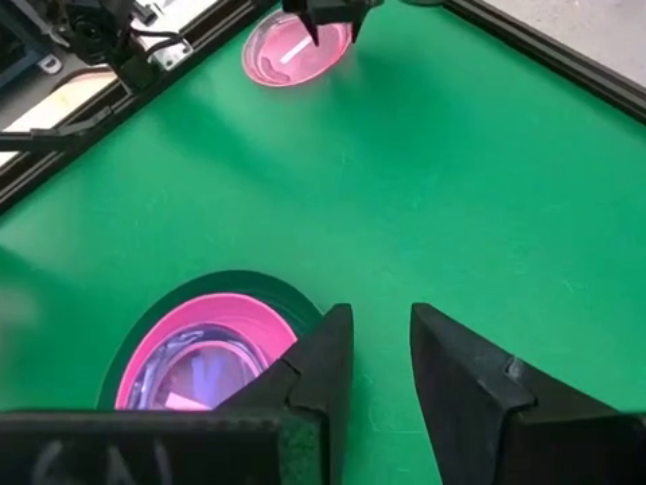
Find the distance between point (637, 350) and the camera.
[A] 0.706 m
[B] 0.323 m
[B]
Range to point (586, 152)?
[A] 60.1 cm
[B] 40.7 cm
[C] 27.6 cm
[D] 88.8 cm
[B]
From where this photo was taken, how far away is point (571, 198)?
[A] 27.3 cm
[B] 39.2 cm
[B]
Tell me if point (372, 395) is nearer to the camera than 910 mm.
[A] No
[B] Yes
[B]
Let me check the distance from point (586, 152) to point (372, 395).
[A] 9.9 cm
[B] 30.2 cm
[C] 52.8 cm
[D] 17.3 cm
[B]
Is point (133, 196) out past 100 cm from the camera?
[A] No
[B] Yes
[A]
